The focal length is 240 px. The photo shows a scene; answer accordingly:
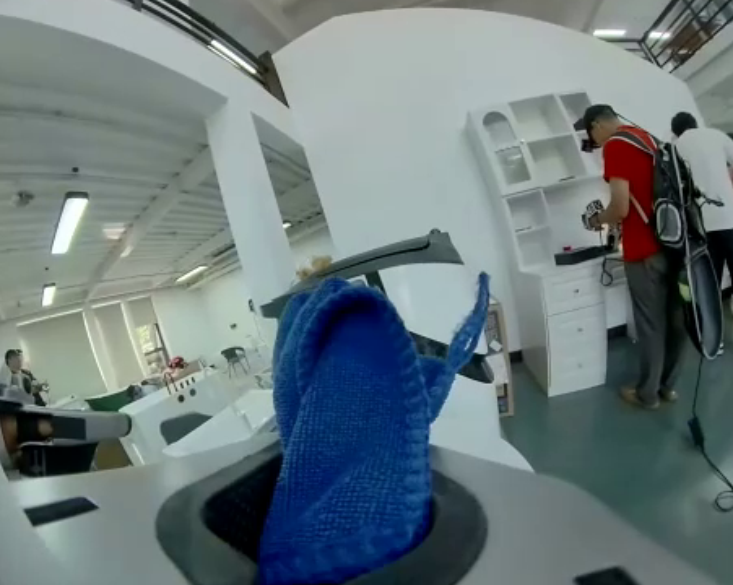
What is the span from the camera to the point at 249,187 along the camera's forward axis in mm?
1264

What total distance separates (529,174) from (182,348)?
21.722 ft

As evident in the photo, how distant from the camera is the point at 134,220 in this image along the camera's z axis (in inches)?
89.20

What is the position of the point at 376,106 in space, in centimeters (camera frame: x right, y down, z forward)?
(13.0, -161.6, 189.4)

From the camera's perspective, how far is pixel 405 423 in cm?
6.9

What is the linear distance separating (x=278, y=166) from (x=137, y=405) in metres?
3.524

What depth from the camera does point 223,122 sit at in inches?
49.17

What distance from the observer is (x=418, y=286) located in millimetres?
695

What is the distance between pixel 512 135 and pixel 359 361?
2.093 metres

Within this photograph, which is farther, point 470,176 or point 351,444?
point 470,176

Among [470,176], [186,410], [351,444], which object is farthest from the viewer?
[186,410]

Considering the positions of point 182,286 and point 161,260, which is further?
point 182,286

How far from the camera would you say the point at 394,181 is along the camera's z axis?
197.5 centimetres

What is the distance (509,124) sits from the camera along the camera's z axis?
1.478 m

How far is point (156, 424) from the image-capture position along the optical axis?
6.792 ft

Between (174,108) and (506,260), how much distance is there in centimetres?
278.0

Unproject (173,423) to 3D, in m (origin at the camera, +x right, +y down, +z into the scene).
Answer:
(-1.179, 0.810, 1.110)

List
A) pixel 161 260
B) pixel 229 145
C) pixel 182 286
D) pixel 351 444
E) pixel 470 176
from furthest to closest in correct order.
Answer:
1. pixel 182 286
2. pixel 161 260
3. pixel 470 176
4. pixel 229 145
5. pixel 351 444

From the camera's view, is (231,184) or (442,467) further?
(231,184)

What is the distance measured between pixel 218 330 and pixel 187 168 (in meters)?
4.244

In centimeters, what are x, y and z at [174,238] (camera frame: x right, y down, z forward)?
(-311.5, -96.5, 328.6)

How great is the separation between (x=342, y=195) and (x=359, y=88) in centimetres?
102.0

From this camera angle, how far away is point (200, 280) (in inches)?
194.91
